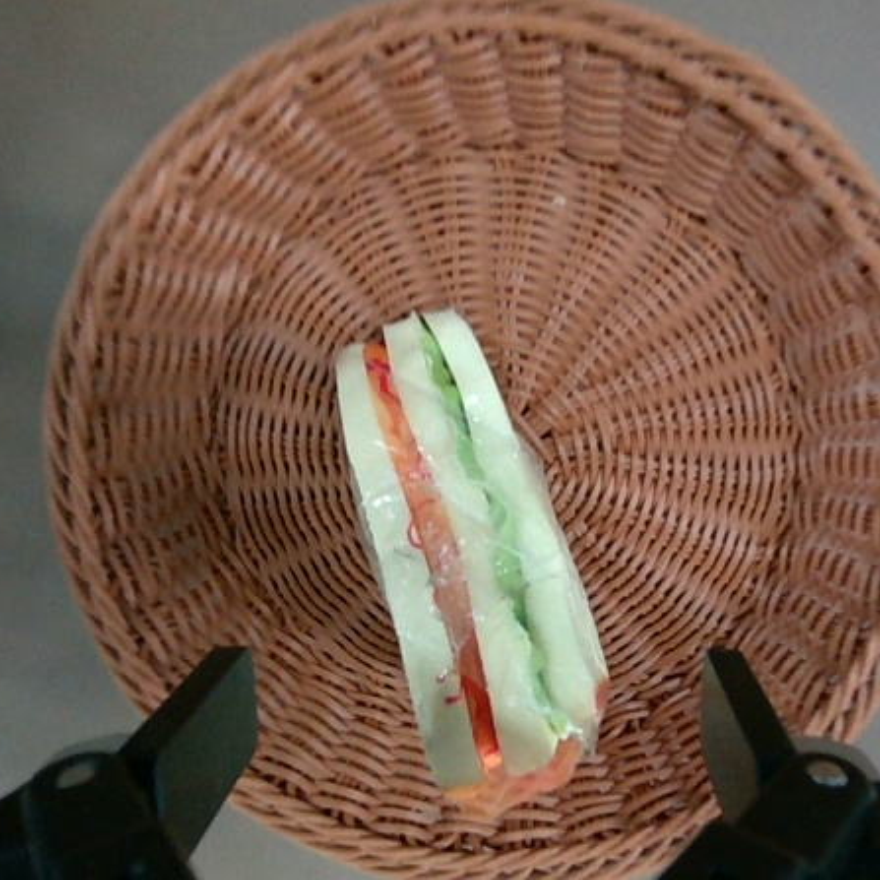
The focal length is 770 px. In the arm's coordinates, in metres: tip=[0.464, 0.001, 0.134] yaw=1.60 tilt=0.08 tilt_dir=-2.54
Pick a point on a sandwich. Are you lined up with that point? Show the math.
Sandwich: at (502, 658)
Going straight down, the gripper lands at: (497, 612)
Error right in the picture ~ 0.002 m
Error up in the picture ~ -0.009 m
Picture right, in the arm's axes = (cos(yaw), sin(yaw)) = (cos(1.60), sin(1.60)) = (-0.029, 1.000)
Picture up, in the arm's axes = (-sin(yaw), cos(yaw)) = (-1.000, -0.029)
Move = error right * picture right + error up * picture up = 0.002 * (-0.029, 1.000) + (-0.009) * (-1.000, -0.029) = (0.009, 0.002) m
New position = tip + move = (0.464, 0.001) + (0.009, 0.002) = (0.473, 0.003) m
Length of the move = sqrt(0.009**2 + 0.002**2) = 0.009 m
Lined up (within 0.02 m)? 0.009 < 0.02, so yes
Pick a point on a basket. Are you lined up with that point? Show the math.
Basket: at (695, 294)
Going straight down, the gripper lands at: (497, 612)
Error right in the picture ~ 0.063 m
Error up in the picture ~ 0.085 m
Picture right, in the arm's axes = (cos(yaw), sin(yaw)) = (cos(1.60), sin(1.60)) = (-0.029, 1.000)
Picture up, in the arm's axes = (-sin(yaw), cos(yaw)) = (-1.000, -0.029)
Move = error right * picture right + error up * picture up = 0.063 * (-0.029, 1.000) + 0.085 * (-1.000, -0.029) = (-0.087, 0.061) m
New position = tip + move = (0.464, 0.001) + (-0.087, 0.061) = (0.377, 0.062) m
Length of the move = sqrt((-0.087)**2 + 0.061**2) = 0.106 m
Lined up (within 0.02 m)? 0.106 >= 0.02, so no
